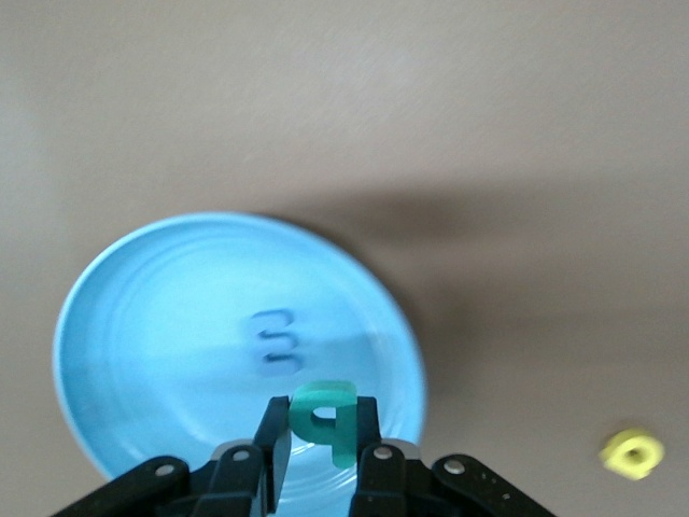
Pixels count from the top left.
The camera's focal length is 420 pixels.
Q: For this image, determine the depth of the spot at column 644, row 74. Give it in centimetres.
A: 18.5 cm
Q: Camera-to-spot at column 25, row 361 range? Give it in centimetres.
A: 25.0 cm
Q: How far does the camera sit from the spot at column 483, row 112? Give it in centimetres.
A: 19.4 cm
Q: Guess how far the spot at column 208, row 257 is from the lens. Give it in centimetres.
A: 21.4 cm
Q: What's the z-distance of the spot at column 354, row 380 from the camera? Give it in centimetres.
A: 22.8 cm
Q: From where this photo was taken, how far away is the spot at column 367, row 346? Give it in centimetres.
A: 22.0 cm
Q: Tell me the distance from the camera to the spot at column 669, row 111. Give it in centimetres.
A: 18.8 cm
